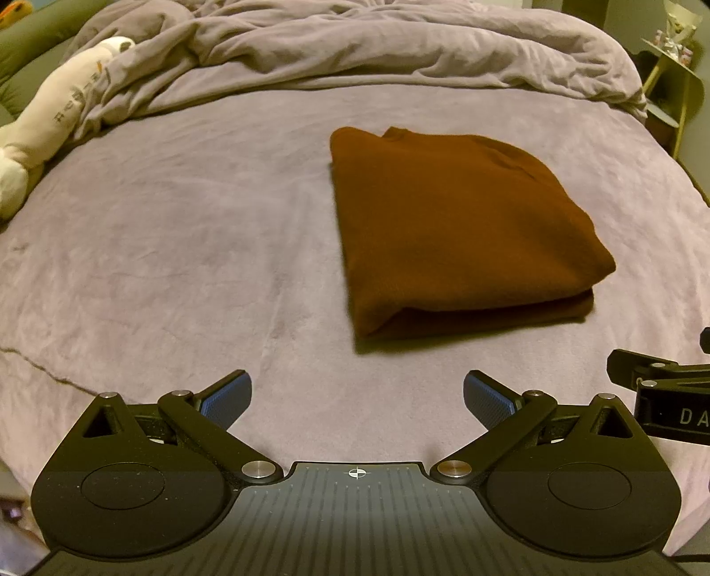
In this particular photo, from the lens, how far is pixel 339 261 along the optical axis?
29.2 centimetres

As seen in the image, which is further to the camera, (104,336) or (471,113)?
(471,113)

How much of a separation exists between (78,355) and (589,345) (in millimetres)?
478

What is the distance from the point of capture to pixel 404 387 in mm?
228

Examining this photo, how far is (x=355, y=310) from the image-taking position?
0.232m

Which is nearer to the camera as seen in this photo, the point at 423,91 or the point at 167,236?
the point at 167,236

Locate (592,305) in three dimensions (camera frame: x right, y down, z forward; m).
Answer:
(0.206, 0.011, 0.237)

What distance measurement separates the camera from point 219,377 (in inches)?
9.32

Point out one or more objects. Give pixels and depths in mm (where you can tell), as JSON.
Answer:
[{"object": "purple bed cover", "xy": [177, 248], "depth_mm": 318}, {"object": "cream plush toy", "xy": [53, 120]}, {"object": "rust-brown garment", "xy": [457, 231], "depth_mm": 240}, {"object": "crumpled purple duvet", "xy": [377, 49], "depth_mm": 489}]

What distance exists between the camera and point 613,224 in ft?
1.015

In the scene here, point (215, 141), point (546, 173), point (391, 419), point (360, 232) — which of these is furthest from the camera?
point (215, 141)

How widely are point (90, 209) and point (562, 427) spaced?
1.896ft

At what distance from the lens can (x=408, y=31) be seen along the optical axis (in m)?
0.479

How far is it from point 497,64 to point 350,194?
0.516 metres

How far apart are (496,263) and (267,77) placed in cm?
55.4

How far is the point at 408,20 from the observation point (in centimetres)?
54.5

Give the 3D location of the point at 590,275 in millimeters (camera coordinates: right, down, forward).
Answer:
(192, -14, 223)

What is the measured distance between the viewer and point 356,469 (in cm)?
6.2
